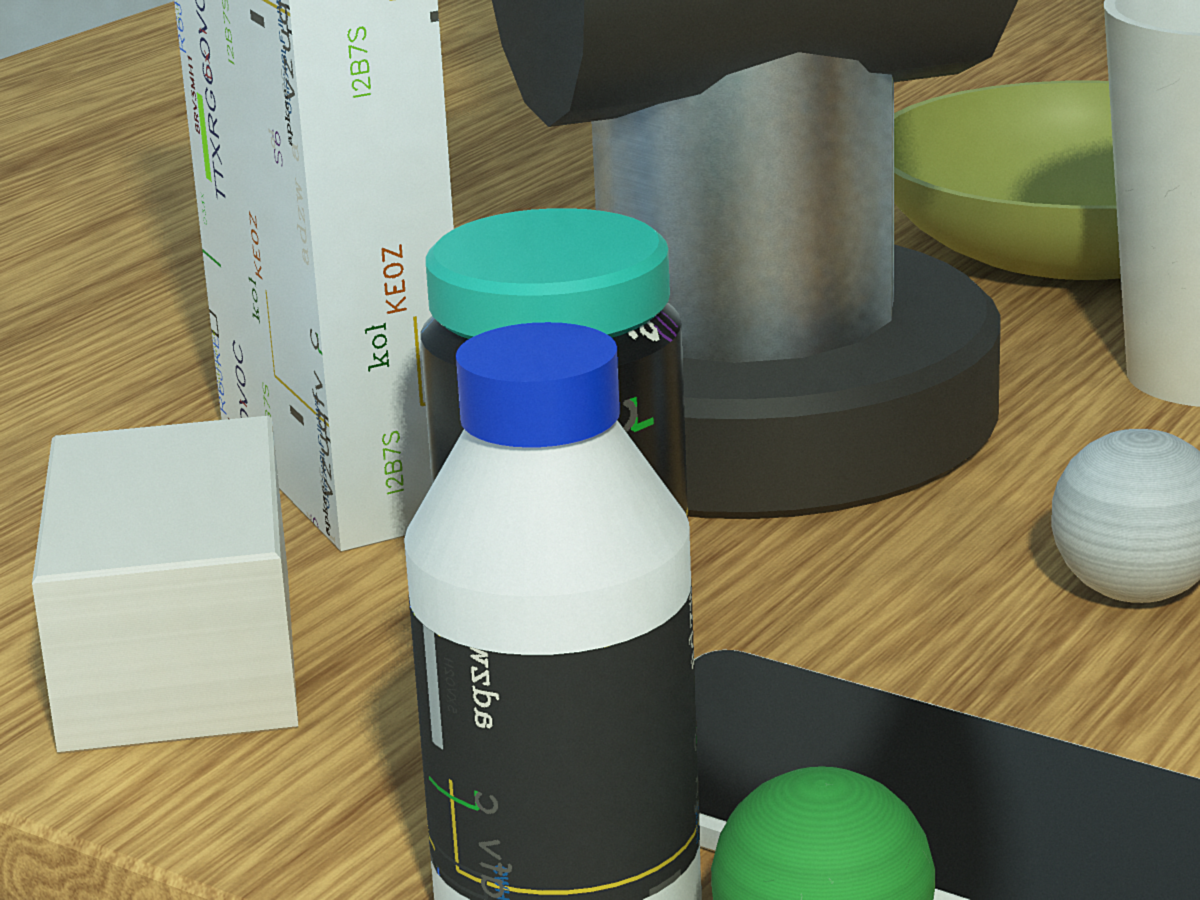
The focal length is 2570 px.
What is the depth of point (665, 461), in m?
0.586
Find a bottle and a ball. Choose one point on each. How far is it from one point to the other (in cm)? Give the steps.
Bottle: at (553, 638), depth ≈ 47.3 cm
Ball: at (1131, 515), depth ≈ 61.3 cm
Difference across the image ≈ 13.7 cm
Depth difference = 61.3 - 47.3 = 14.0 cm
Straight-line distance = sqrt(difference across the image^2 + depth difference^2) = sqrt(13.7^2 + 14.0^2) = 19.6 cm
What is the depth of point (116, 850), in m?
0.554
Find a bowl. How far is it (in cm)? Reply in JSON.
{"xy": [1014, 163], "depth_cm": 91.9}
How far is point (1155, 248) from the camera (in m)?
0.733
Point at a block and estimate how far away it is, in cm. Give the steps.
Pixel: (164, 586)
Opposite edges: (34, 597), (287, 570)
Size in pixels = sqrt((287 - 34)^2 + (597 - 570)^2) = 254 px
Actual size ≈ 5.6 cm
Depth = focal length * actual size / size in pixels = 2570 * 5.6 / 254 = 56.7 cm
